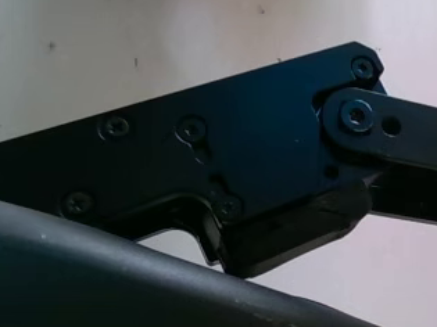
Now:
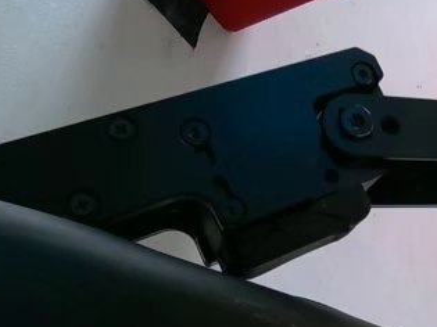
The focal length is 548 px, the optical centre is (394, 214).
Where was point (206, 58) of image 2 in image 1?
[148, 2]
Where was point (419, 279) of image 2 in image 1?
[369, 234]
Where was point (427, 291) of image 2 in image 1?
[377, 247]
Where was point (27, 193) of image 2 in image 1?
on the gripper
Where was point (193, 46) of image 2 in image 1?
out of view
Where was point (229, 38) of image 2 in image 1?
out of view
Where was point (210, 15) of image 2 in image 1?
out of view
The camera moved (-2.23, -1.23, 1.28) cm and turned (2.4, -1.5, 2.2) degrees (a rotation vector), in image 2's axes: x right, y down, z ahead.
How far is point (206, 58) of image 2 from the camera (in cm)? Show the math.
In image 1: (148, 2)
Lens distortion: small
Corrected for the turn = (148, 2) rotated by (-2.4, 1.5, -2.2) degrees = (161, 39)
Disparity in x = 161 - 206 = -45 px
Pixels from centre = 161 - 394 = -233 px
Depth = (focal length * move right - pixels from centre * move ahead) / disparity = (548 * (-2.23) - (-233) * 1.28) / (-45) = (-1222.04 - (-298.24)) / (-45) = -923.8 / (-45) = 20.5 cm
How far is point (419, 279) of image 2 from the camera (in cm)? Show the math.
In image 1: (369, 234)
Lens distortion: small
Corrected for the turn = (369, 234) rotated by (-2.4, 1.5, -2.2) degrees = (385, 258)
Disparity in x = 385 - 419 = -34 px
Pixels from centre = 385 - 394 = -9 px
Depth = (focal length * move right - pixels from centre * move ahead) / disparity = (548 * (-2.23) - (-9) * 1.28) / (-34) = (-1222.04 - (-11.52)) / (-34) = -1210.52 / (-34) = 35.6 cm
